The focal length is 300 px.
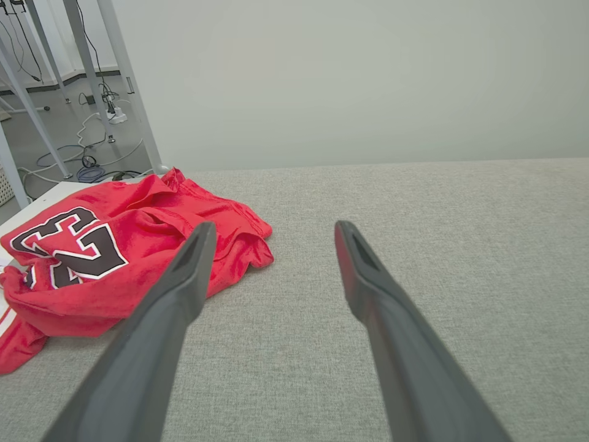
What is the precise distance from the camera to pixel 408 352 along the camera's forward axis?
0.211 ft

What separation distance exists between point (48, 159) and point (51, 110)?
950 millimetres

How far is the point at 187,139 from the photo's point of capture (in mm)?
675

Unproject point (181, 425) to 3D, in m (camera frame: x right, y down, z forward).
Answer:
(-0.076, 0.138, 0.195)

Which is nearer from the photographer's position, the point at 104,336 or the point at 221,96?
the point at 104,336

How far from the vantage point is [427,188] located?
0.398 metres

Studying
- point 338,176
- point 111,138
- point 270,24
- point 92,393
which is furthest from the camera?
point 111,138

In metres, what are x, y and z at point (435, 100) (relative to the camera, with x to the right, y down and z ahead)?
(0.288, -0.246, 0.631)

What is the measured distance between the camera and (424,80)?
604 mm

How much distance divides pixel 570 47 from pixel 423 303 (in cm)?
64.3

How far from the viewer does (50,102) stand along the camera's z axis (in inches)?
79.45

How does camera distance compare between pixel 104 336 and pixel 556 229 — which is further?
pixel 556 229

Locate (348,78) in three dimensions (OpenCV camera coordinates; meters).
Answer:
(0.107, -0.284, 0.596)

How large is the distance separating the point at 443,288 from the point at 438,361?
9.19 inches

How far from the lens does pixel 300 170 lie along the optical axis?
1.503 ft

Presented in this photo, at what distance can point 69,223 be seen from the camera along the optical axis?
0.805ft

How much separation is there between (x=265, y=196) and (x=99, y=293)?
0.751 ft

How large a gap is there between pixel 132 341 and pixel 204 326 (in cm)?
19.8

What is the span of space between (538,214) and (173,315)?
0.408 m

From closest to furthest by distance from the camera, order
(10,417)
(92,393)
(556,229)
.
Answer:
(92,393) → (10,417) → (556,229)

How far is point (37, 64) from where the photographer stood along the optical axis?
1927mm

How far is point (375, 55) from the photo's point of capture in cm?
57.0

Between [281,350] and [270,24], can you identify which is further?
[270,24]
